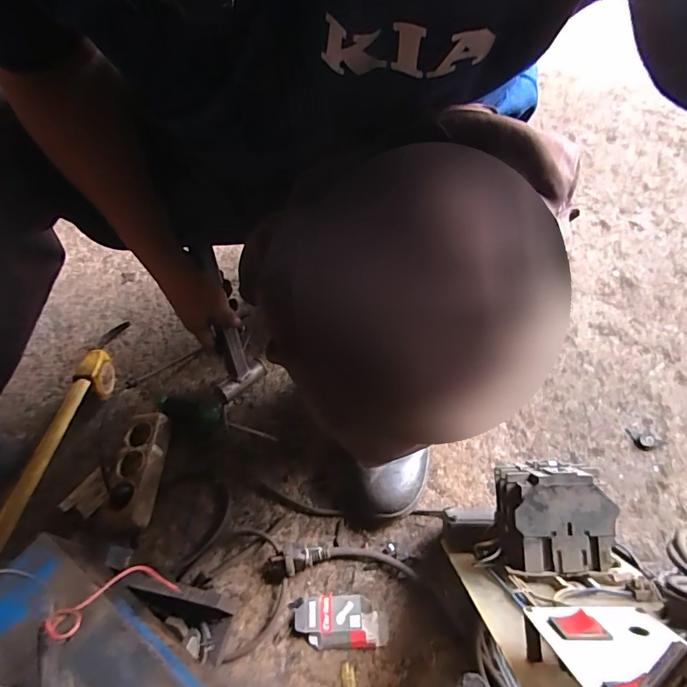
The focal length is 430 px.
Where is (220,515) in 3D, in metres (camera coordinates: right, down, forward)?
(-0.172, 0.239, 0.600)

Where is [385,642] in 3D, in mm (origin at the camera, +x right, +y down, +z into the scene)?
(48, 352, 508)

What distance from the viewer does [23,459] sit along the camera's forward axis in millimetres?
659

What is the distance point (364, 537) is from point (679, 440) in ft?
1.55

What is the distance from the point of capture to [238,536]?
1.917 feet

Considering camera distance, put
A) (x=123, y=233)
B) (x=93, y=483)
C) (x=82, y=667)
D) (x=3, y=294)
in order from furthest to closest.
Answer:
(x=93, y=483)
(x=3, y=294)
(x=123, y=233)
(x=82, y=667)

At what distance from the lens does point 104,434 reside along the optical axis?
0.68 meters

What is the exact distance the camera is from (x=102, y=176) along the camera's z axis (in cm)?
45.2

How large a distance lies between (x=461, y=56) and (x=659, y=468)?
63.3cm

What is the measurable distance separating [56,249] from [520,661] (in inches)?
28.15

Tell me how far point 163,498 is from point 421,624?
0.38 m

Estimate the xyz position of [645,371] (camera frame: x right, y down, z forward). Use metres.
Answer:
(0.475, 0.045, 0.682)

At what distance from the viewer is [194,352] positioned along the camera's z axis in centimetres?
75.7

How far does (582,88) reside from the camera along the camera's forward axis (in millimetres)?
1144

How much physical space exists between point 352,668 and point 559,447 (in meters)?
0.40

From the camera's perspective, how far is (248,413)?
2.259ft

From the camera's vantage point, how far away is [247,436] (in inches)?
26.17

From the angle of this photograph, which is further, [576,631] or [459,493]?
[459,493]

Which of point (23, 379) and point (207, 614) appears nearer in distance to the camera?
point (207, 614)

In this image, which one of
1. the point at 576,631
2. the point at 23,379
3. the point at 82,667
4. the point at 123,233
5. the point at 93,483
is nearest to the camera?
the point at 82,667

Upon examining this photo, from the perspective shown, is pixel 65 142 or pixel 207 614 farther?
pixel 65 142

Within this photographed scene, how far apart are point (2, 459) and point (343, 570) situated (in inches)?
20.23

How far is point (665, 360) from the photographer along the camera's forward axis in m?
0.69
